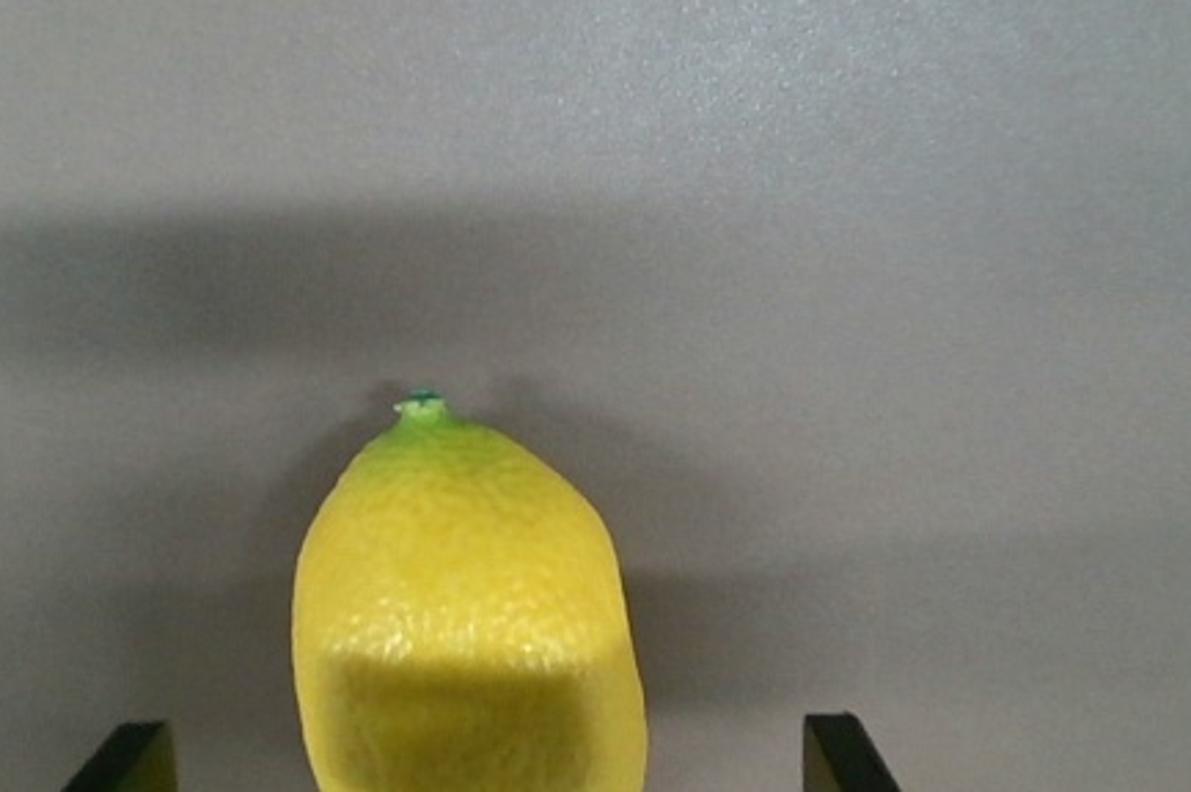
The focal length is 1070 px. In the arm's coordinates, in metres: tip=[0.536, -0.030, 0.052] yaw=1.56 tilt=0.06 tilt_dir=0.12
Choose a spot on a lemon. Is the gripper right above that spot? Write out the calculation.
Lemon: at (466, 683)
Going straight down, the gripper lands at: (492, 725)
Offset right in the image ≈ -0.004 m
Offset up in the image ≈ 0.006 m
Image right, in the arm's axes = (cos(yaw), sin(yaw)) = (cos(1.56), sin(1.56)) = (0.011, 1.000)
Image up, in the arm's axes = (-sin(yaw), cos(yaw)) = (-1.000, 0.011)
Move = offset right × image right + offset up × image up = -0.004 × (0.011, 1.000) + 0.006 × (-1.000, 0.011) = (-0.006, -0.004) m
Target = tip + move = (0.536, -0.030) + (-0.006, -0.004) = (0.530, -0.034) m
Distance to move = √((-0.006)² + (-0.004)²) = 0.007 m
Lined up (within 0.02 m)? 0.007 < 0.02, so yes
